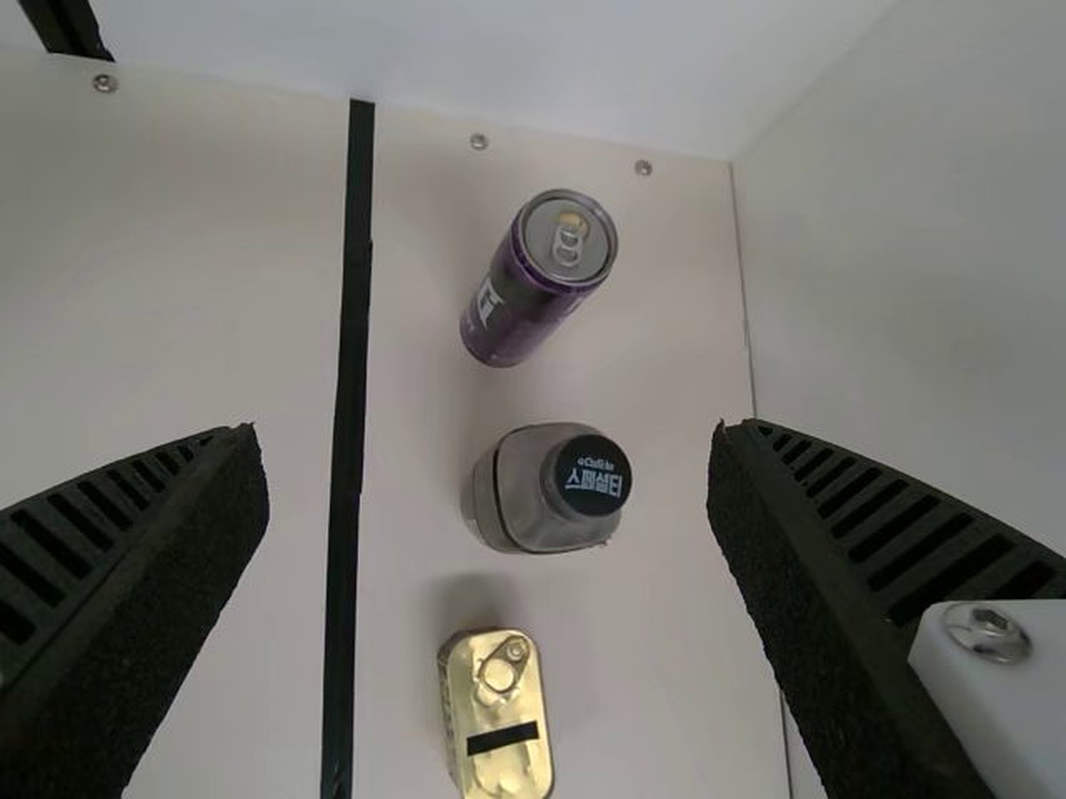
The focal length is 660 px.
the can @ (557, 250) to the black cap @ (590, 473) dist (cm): 11.6
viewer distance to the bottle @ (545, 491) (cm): 30.1
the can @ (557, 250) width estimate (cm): 5.1
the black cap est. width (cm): 3.7
